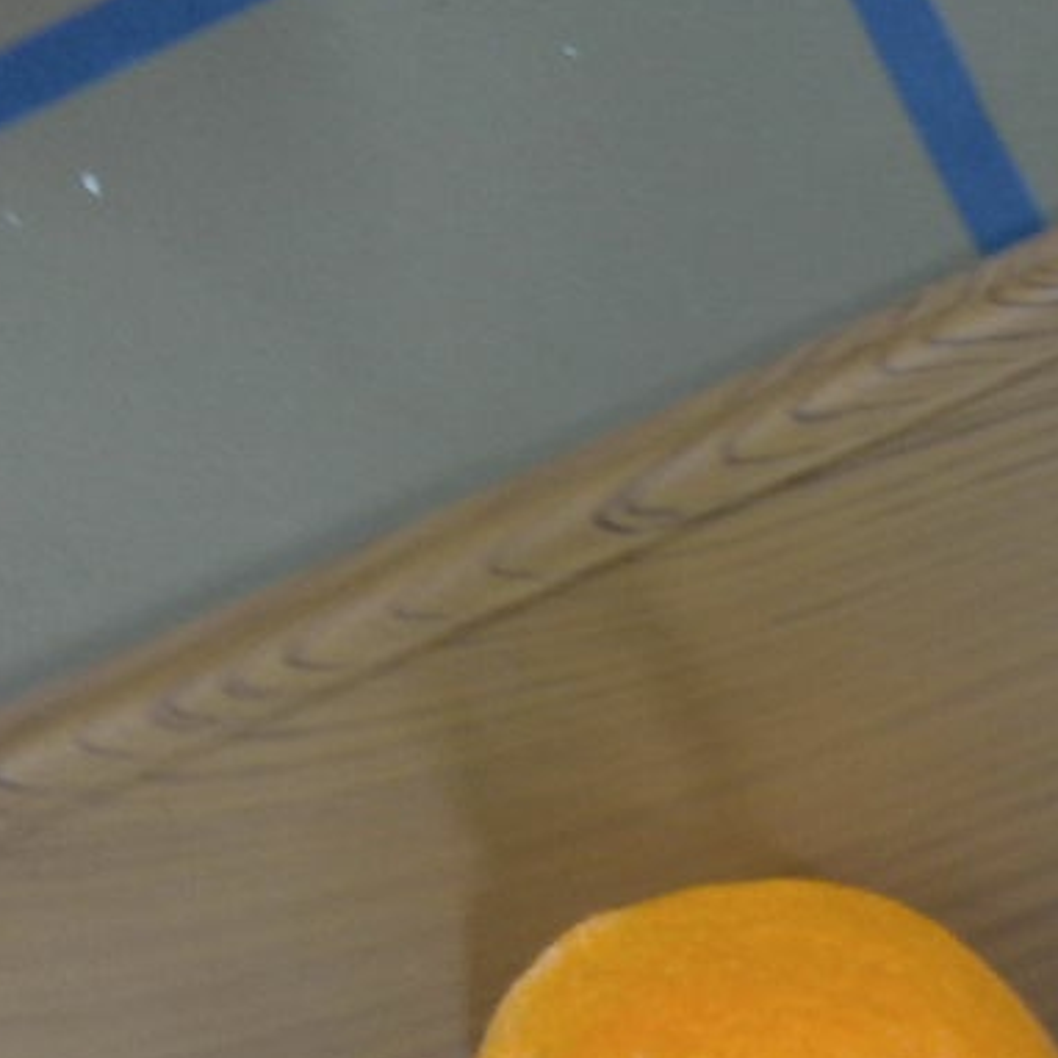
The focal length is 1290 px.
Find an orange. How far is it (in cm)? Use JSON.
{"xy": [754, 976], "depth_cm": 13.3}
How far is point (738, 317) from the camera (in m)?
0.174
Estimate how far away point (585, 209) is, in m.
0.174
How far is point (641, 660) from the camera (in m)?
0.159
